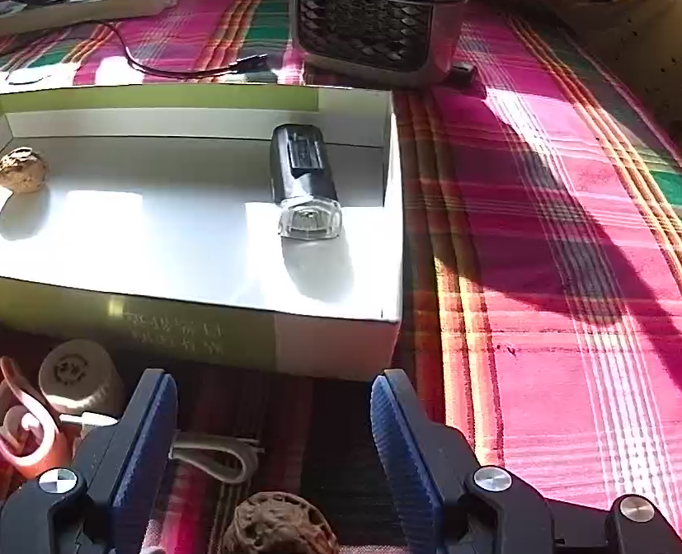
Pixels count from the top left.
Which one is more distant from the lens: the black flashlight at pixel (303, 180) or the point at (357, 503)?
the black flashlight at pixel (303, 180)
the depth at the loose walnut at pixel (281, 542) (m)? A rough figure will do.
0.11 meters
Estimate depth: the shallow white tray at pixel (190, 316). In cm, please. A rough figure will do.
15 centimeters
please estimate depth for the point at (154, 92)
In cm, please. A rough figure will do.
25 centimeters
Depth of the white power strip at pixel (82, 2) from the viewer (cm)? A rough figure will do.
41 centimeters
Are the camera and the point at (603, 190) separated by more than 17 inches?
no
